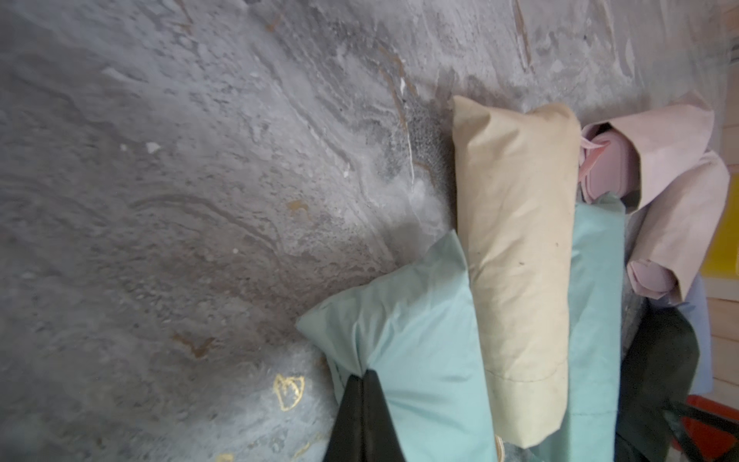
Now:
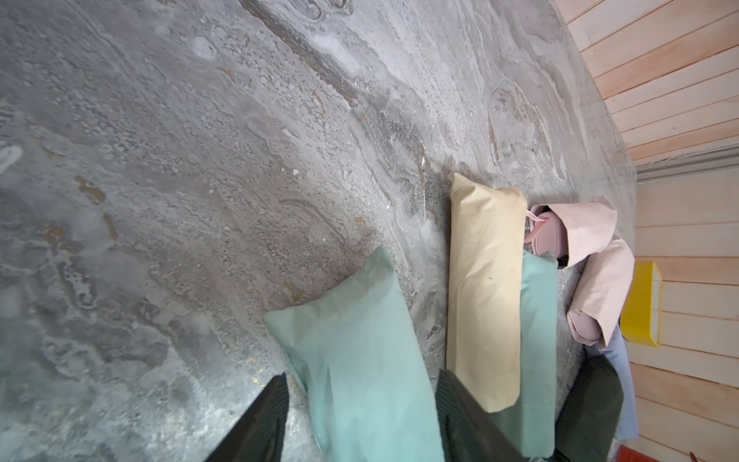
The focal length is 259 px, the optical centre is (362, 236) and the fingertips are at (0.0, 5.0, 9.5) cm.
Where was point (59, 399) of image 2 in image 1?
out of view
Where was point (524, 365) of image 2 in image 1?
[573, 367]
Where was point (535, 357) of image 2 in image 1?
[590, 352]
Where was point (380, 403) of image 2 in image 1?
out of view
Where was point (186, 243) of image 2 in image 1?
out of view
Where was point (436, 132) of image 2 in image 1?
[422, 30]
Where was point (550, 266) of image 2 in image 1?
[614, 219]
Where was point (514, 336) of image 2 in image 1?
[560, 342]
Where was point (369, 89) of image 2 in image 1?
out of view
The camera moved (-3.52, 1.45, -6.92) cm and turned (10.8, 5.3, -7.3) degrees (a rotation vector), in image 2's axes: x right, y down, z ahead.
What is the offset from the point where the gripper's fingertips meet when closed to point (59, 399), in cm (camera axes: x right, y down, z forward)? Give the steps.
Match in image 1: out of view, so can't triangulate
Estimated depth ≈ 9.8 cm
Right of the camera ≈ -11.6 cm
Down from the camera ≈ 5.8 cm
Offset = (right, down, depth) − fingertips = (-11.6, 5.8, 9.8) − (0.0, 5.0, 9.5) = (-11.6, 0.8, 0.3) cm
Between the fingers? no
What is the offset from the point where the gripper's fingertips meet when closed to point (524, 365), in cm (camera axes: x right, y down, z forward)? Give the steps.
Match in image 1: (573, 367)
Lens distortion: small
Without the rotation = (573, 367) rotated by (-10.8, -5.3, 7.3) degrees = (538, 451)
Parallax in y = 451 − 365 = 86 px
Pixels from centre = 451 − 236 = 215 px
Depth = (focal length × move down − pixels from centre × move ahead) ÷ parallax = (259 × 1.45 − 215 × (-6.92)) ÷ 86 = (375.55 − (-1487.8)) ÷ 86 = 1863.35 ÷ 86 = 21.7 cm
Right of the camera ≈ 13.6 cm
Down from the camera ≈ 10.1 cm
Offset = (right, down, depth) − fingertips = (13.6, 10.1, 21.7) − (0.0, 5.0, 9.5) = (13.6, 5.1, 12.2) cm
Between the fingers? no
